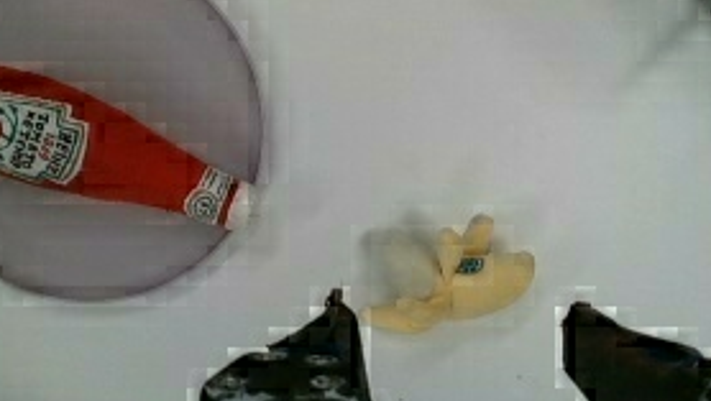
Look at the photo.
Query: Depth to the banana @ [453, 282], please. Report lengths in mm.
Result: 570 mm
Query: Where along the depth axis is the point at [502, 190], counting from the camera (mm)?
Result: 592 mm
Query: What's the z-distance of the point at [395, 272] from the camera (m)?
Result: 0.586 m
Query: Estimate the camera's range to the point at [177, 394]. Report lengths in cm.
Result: 57.2 cm
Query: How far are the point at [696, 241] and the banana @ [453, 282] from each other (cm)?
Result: 18.7 cm
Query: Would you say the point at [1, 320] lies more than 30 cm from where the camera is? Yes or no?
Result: yes
